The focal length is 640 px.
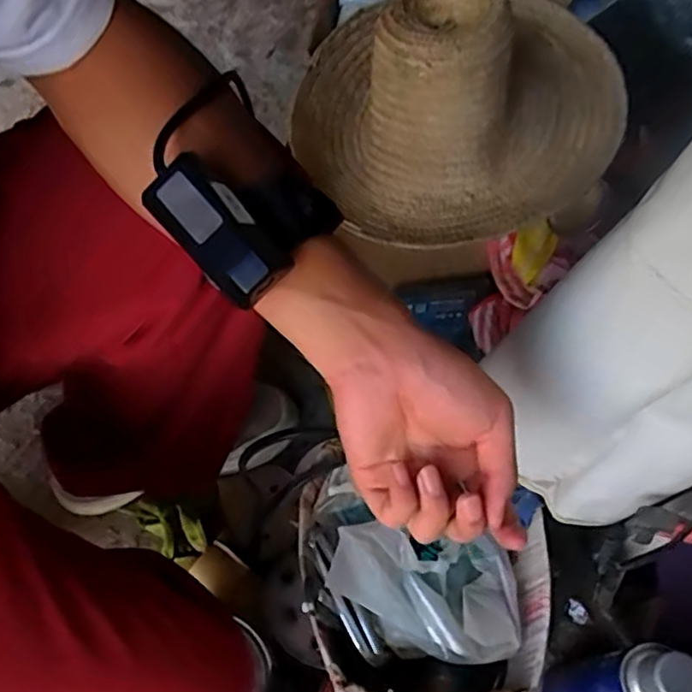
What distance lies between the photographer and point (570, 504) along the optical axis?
49.7cm

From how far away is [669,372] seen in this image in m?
0.365

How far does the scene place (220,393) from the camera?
73.2cm

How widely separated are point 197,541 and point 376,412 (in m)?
0.438

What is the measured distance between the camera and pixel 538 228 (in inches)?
27.92

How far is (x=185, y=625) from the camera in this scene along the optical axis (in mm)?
413

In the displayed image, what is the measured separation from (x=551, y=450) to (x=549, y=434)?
0.057 ft

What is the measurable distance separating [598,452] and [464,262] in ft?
1.207

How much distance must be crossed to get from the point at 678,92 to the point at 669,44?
104 millimetres

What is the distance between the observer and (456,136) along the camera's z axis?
0.695 metres

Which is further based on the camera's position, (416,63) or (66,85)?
(416,63)

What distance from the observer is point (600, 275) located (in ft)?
1.167

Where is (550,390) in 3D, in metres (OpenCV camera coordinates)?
(0.138, 0.031, 0.442)

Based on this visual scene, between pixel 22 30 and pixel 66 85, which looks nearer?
pixel 22 30

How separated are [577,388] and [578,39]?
52.7 centimetres

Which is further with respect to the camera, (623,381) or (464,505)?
(623,381)

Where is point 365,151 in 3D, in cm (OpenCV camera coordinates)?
(2.1, -21.9, 74.9)

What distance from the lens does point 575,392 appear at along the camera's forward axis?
0.427 metres

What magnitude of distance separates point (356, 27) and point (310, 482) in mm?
563

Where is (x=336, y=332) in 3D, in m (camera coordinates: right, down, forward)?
(-0.005, -0.006, 0.317)

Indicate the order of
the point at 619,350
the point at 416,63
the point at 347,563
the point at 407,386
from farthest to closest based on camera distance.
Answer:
the point at 416,63
the point at 347,563
the point at 619,350
the point at 407,386

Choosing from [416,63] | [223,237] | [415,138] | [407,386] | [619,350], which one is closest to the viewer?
[223,237]

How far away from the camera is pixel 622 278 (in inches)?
13.48
